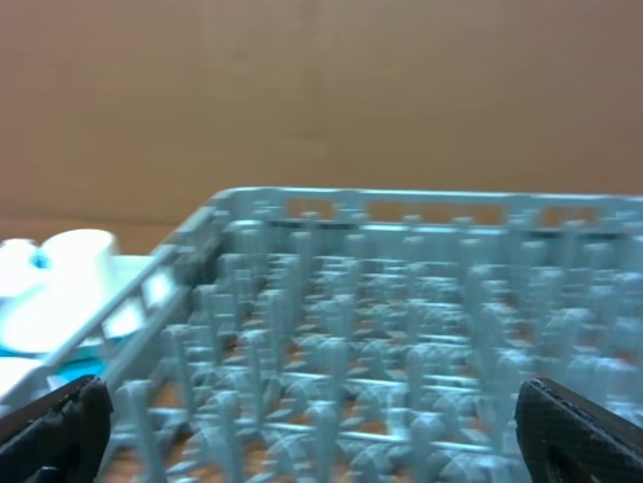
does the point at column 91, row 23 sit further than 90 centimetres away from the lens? No
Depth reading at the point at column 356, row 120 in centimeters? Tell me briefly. 57.2 centimetres or so.
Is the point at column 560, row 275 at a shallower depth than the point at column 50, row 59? Yes
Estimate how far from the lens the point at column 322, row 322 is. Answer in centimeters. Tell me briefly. Around 42.1 centimetres.
